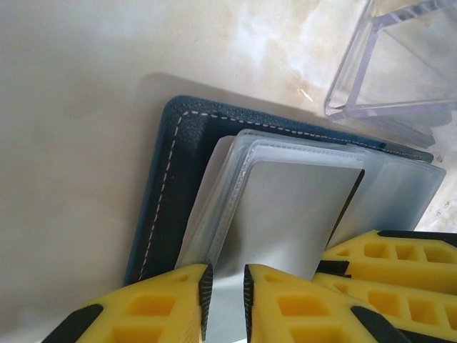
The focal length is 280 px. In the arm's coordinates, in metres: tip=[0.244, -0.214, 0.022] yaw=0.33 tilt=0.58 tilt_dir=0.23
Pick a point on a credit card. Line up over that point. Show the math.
Credit card: at (293, 215)
Where the gripper would land: (222, 272)
Error right in the image ≈ 0.028 m
Error up in the image ≈ 0.014 m
Image right, in the arm's axes = (cos(yaw), sin(yaw)) = (cos(0.33), sin(0.33)) = (0.946, 0.324)
Image up, in the arm's axes = (-sin(yaw), cos(yaw)) = (-0.324, 0.946)
Move = error right × image right + error up × image up = 0.028 × (0.946, 0.324) + 0.014 × (-0.324, 0.946) = (0.022, 0.022) m
Goal = tip + move = (0.244, -0.214) + (0.022, 0.022) = (0.266, -0.192) m
Length of the move = √(0.022² + 0.022²) = 0.031 m
Lined up before the move (within 0.02 m)? 0.031 ≥ 0.02, so no
